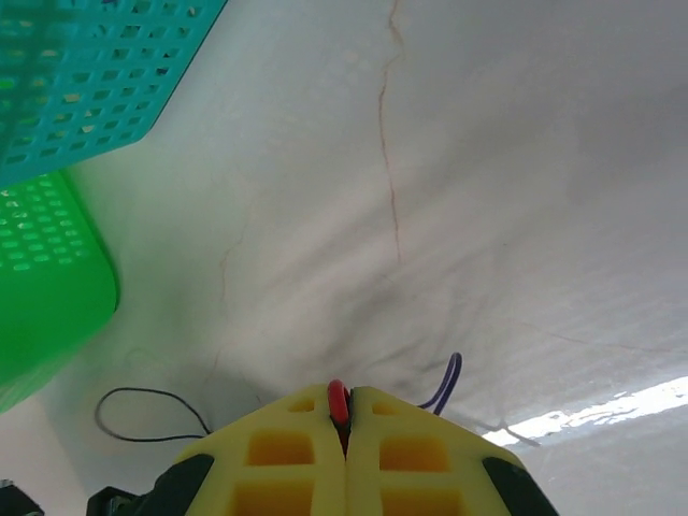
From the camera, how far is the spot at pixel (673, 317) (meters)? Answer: Estimated at 0.122 meters.
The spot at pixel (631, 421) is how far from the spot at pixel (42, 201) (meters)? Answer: I get 0.310 meters.
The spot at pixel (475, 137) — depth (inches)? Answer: Estimated at 5.5 inches.
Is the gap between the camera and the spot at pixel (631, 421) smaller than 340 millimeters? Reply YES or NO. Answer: YES.
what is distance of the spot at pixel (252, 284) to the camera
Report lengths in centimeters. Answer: Roughly 21.3 centimeters from the viewpoint.
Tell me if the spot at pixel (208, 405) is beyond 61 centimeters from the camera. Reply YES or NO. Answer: NO.
